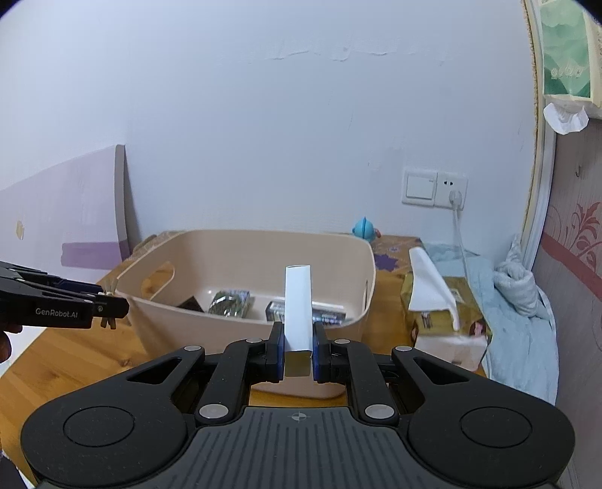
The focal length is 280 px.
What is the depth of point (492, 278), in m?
0.50
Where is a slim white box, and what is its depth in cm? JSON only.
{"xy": [297, 301], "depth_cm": 13.7}
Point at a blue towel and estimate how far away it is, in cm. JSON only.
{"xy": [519, 301], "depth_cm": 45.6}
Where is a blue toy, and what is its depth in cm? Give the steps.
Position in the image: (364, 228)
Edges: (357, 222), (372, 241)
Size in the image = sqrt((372 - 357)**2 + (241 - 222)**2) = 24 px
Real size ~ 5.5 cm
Depth = focal length * real size / size in the image = 280 * 5.5 / 24 = 64.2 cm
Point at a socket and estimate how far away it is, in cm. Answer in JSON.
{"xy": [449, 187], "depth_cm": 61.2}
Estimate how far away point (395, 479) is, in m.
0.04
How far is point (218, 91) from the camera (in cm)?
58.3
